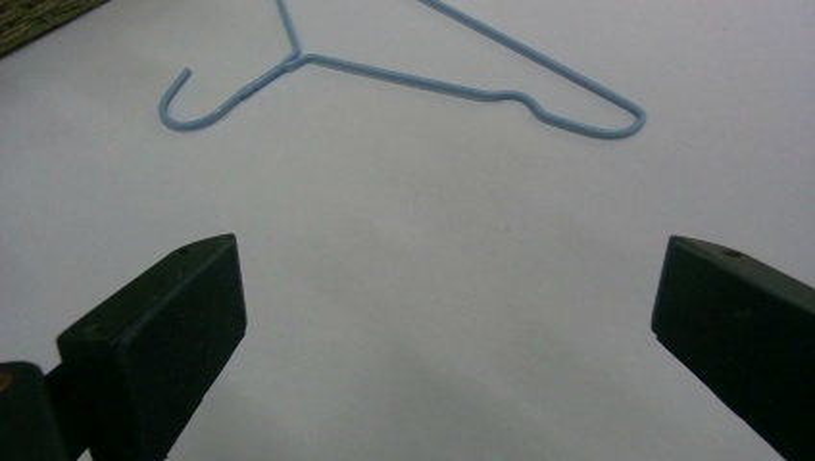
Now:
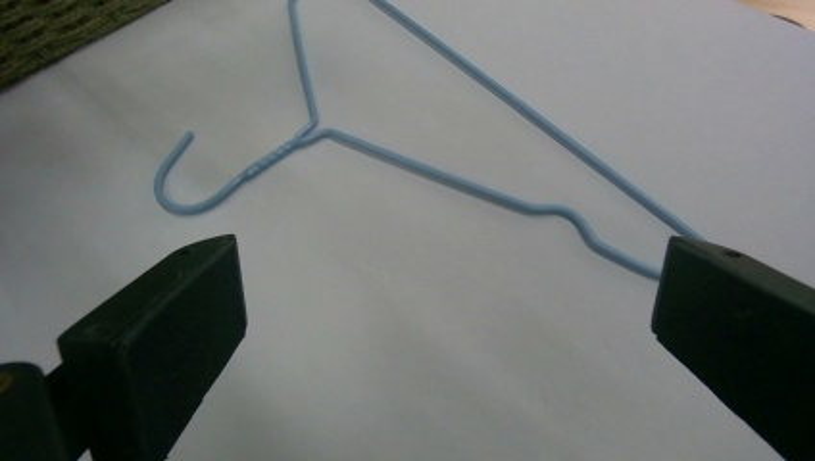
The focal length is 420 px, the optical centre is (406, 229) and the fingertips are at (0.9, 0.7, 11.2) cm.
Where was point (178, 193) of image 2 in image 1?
[181, 114]
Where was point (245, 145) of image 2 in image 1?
[237, 73]
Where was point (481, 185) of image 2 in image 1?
[444, 83]
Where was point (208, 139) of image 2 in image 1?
[204, 72]
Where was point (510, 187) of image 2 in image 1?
[469, 82]
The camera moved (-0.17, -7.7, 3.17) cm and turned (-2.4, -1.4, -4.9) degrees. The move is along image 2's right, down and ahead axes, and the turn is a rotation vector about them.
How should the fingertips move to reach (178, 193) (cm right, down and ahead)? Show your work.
In image 1: (181, 114)
Lens distortion: small
Corrected for the turn = (181, 114) rotated by (2.4, 1.4, 4.9) degrees = (202, 78)
Shift in y = 78 − 193 = -115 px
Pixels from centre = 78 − 229 = -151 px
Depth = (focal length × move down − pixels from centre × move ahead) ÷ shift = (420 × (-7.7) − (-151) × 3.17) ÷ (-115) = (-3234 − (-478.67)) ÷ (-115) = -2755.33 ÷ (-115) = 24.0 cm
Right of the camera = (x − centre x) × depth ÷ focal length = (178 − 406) × 24.0 ÷ 420 = -13.0 cm
Down from the camera = (y − centre y) × depth ÷ focal length = (193 − 229) × 24.0 ÷ 420 = -2.1 cm
Offset = (right, down, depth) − fingertips = (-13.0, -2.1, 24.0) − (0.9, 0.7, 11.2) = (-13.9, -2.8, 12.8) cm
Between the fingers? no
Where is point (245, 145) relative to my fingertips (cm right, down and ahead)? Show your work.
In image 1: (237, 73)
Lens distortion: small
Corrected for the turn = (237, 73) rotated by (2.4, 1.4, 4.9) degrees = (261, 41)
Shift in y = 41 − 145 = -104 px
Pixels from centre = 41 − 229 = -188 px
Depth = (focal length × move down − pixels from centre × move ahead) ÷ shift = (420 × (-7.7) − (-188) × 3.17) ÷ (-104) = (-3234 − (-595.96)) ÷ (-104) = -2638.04 ÷ (-104) = 25.4 cm
Right of the camera ≈ -9.8 cm
Down from the camera ≈ -5.2 cm
Offset = (right, down, depth) − fingertips = (-9.8, -5.2, 25.4) − (0.9, 0.7, 11.2) = (-10.7, -5.9, 14.2) cm
Between the fingers? no
